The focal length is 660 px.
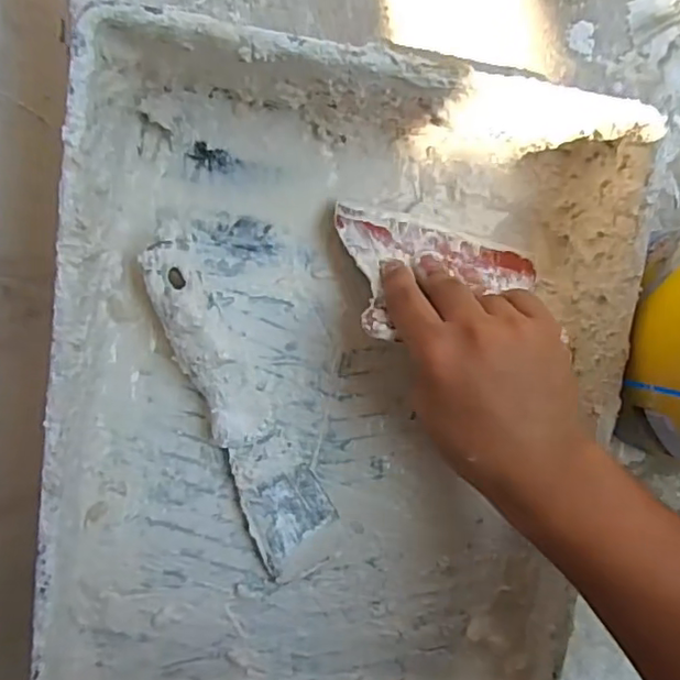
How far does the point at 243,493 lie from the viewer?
351 millimetres

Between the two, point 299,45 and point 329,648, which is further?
point 329,648

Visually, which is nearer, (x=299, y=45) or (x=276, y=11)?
(x=299, y=45)

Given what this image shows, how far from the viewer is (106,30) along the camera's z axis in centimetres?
29.5

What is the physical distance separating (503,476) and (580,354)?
11.7 cm

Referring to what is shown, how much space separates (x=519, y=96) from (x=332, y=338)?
16.3 centimetres

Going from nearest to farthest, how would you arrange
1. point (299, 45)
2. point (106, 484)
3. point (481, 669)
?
point (299, 45)
point (106, 484)
point (481, 669)

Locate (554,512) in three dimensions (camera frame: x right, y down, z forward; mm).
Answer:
(89, 72, 269)

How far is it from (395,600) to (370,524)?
48 millimetres

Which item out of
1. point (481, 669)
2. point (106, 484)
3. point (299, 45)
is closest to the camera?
point (299, 45)

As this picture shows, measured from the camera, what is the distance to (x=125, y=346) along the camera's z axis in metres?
0.34

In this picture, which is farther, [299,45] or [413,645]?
[413,645]

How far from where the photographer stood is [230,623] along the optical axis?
36.2 centimetres

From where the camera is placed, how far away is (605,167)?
0.36m

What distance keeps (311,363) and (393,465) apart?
0.07 meters

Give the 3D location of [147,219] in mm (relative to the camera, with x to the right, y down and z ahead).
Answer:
(-102, -64, 362)

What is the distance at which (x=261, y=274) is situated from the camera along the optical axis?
0.36 m

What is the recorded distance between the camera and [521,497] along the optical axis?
0.908 feet

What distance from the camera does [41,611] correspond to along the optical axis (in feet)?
1.03

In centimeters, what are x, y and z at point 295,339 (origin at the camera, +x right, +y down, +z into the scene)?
(-2.3, 0.0, 36.0)

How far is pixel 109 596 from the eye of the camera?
0.35m

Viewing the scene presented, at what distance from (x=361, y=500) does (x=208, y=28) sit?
0.814 feet

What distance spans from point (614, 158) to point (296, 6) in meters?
0.20
